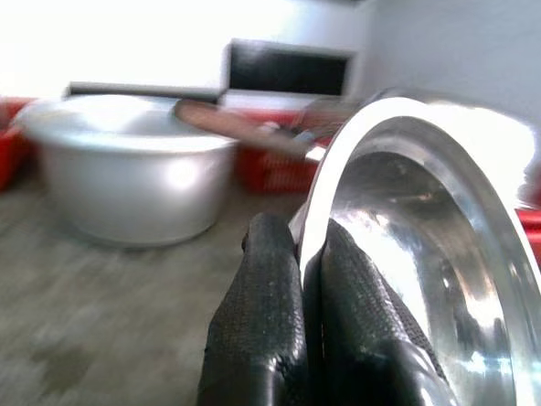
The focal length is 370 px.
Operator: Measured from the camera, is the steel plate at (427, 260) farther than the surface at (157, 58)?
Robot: No
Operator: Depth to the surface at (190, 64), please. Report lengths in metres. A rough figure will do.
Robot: 0.68 m
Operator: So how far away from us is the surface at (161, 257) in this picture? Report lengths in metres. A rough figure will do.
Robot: 0.37 m
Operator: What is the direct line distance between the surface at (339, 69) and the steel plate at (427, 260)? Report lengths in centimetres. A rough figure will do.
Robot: 68 cm
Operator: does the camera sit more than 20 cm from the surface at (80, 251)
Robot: Yes
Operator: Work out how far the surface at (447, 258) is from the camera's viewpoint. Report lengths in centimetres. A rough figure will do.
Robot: 18 cm
